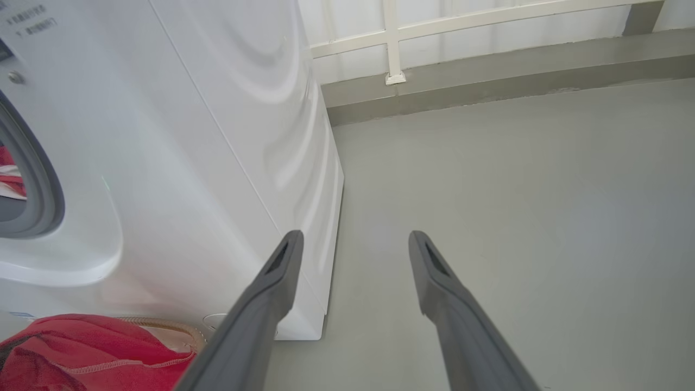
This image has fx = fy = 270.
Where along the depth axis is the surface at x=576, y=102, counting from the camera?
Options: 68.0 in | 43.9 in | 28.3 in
28.3 in
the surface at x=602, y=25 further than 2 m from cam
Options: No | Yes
No
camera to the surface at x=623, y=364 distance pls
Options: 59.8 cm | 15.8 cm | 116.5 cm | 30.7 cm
30.7 cm
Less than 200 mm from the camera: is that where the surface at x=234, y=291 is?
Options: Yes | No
No
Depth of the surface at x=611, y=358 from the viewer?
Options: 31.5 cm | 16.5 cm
31.5 cm
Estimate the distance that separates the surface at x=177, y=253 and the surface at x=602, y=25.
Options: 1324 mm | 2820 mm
1324 mm
